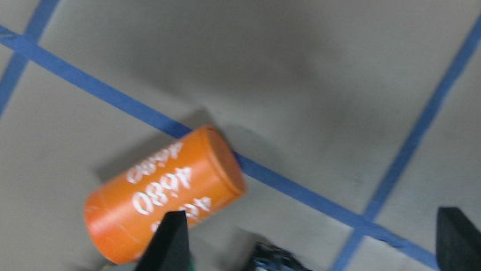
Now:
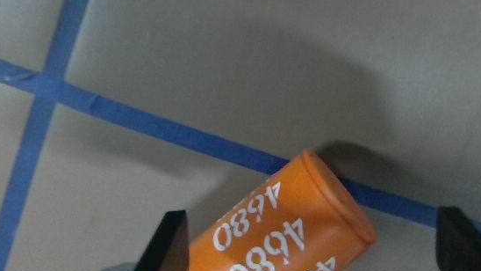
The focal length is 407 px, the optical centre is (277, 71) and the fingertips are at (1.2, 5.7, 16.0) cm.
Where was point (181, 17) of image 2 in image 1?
[132, 13]
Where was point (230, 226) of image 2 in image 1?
[140, 167]
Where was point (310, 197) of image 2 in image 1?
[199, 154]
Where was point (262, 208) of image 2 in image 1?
[165, 158]
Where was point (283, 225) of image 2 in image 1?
[176, 170]
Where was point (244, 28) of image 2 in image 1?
[177, 29]
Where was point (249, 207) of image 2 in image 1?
[156, 156]
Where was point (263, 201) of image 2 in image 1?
[167, 153]
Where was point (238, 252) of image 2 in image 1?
[142, 184]
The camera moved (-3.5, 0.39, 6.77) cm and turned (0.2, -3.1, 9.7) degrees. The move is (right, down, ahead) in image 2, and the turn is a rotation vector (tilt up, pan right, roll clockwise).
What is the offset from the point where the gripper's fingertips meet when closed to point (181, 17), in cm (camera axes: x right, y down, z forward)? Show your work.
Match in image 1: (132, 13)
Lens distortion: small
With the camera's turn undone = (132, 13) rotated by (-0.2, 3.1, -9.7) degrees = (149, 38)
Disparity in x = 149 - 181 = -32 px
Pixels from centre = 149 - 277 = -128 px
Depth = (focal length * move right - pixels from centre * move ahead) / disparity = (407 * (-3.5) - (-128) * 6.77) / (-32) = (-1424.5 - (-866.56)) / (-32) = -557.94 / (-32) = 17.4 cm
Right of the camera = (x - centre x) * depth / focal length = (181 - 277) * 17.4 / 407 = -4.1 cm
Down from the camera = (y - centre y) * depth / focal length = (17 - 71) * 17.4 / 407 = -2.3 cm
Offset = (right, down, depth) - fingertips = (-4.1, -2.3, 17.4) - (1.2, 5.7, 16.0) = (-5.3, -8.0, 1.4) cm
Would closing now pinch that exact spot? no
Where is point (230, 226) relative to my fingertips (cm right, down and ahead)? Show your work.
Match in image 1: (140, 167)
Lens distortion: small
With the camera's turn undone = (140, 167) rotated by (-0.2, 3.1, -9.7) degrees = (182, 187)
Disparity in x = 182 - 230 = -48 px
Pixels from centre = 182 - 277 = -95 px
Depth = (focal length * move right - pixels from centre * move ahead) / disparity = (407 * (-3.5) - (-95) * 6.77) / (-48) = (-1424.5 - (-643.15)) / (-48) = -781.35 / (-48) = 16.3 cm
Right of the camera = (x - centre x) * depth / focal length = (230 - 277) * 16.3 / 407 = -1.9 cm
Down from the camera = (y - centre y) * depth / focal length = (226 - 71) * 16.3 / 407 = 6.2 cm
Offset = (right, down, depth) - fingertips = (-1.9, 6.2, 16.3) - (1.2, 5.7, 16.0) = (-3.1, 0.5, 0.3) cm
Would closing now pinch that exact spot? maybe
